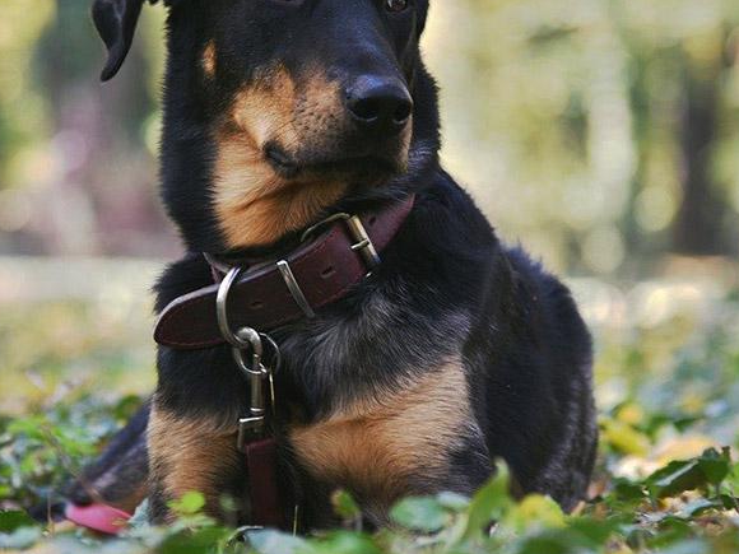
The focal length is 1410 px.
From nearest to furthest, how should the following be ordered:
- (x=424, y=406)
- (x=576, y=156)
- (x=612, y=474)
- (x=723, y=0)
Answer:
(x=424, y=406)
(x=612, y=474)
(x=723, y=0)
(x=576, y=156)

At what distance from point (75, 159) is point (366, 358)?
2495 cm

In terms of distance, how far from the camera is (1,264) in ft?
85.1

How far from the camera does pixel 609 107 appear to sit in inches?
1091

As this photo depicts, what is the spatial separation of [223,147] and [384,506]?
3.90 feet

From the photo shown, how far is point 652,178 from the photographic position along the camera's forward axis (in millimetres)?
39221

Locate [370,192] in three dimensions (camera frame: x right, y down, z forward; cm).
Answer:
(0, -24, 406)

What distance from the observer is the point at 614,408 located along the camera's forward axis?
596cm

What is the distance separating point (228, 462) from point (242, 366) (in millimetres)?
296

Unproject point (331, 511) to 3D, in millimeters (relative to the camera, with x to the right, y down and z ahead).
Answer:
(-105, 648, 3932)

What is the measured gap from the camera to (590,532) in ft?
8.57

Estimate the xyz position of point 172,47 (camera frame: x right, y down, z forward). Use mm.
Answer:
(-629, -733, 4482)

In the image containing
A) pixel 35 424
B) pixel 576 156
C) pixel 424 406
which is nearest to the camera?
pixel 424 406

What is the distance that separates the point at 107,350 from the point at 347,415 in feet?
27.9

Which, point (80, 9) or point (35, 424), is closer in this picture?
point (35, 424)

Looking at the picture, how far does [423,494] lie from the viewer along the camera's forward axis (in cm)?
373

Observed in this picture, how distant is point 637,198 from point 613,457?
2451 centimetres

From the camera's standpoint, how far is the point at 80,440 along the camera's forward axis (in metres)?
5.00

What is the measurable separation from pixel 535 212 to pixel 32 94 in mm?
20457

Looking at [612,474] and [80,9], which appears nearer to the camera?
[612,474]

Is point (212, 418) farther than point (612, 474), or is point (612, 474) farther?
point (612, 474)

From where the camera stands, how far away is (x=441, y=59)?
79.5ft

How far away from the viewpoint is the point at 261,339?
152 inches
